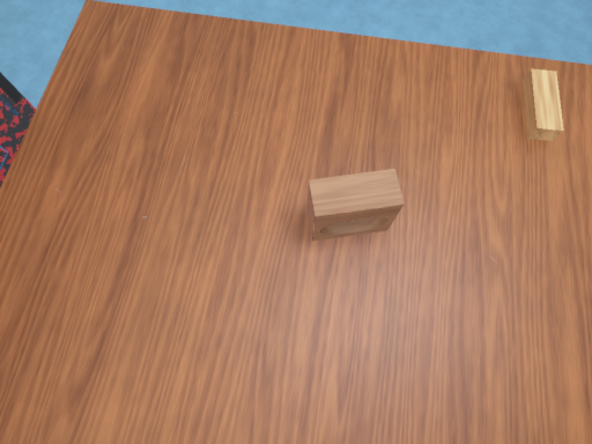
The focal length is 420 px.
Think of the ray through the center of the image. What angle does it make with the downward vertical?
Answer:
21 deg
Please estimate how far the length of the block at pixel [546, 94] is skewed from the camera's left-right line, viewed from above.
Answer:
83 deg
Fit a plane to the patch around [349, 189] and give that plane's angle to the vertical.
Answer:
90 deg
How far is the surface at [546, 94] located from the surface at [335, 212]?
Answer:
24 centimeters
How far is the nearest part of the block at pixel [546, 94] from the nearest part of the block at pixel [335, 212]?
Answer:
15 centimeters
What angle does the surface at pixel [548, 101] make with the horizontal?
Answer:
0 deg
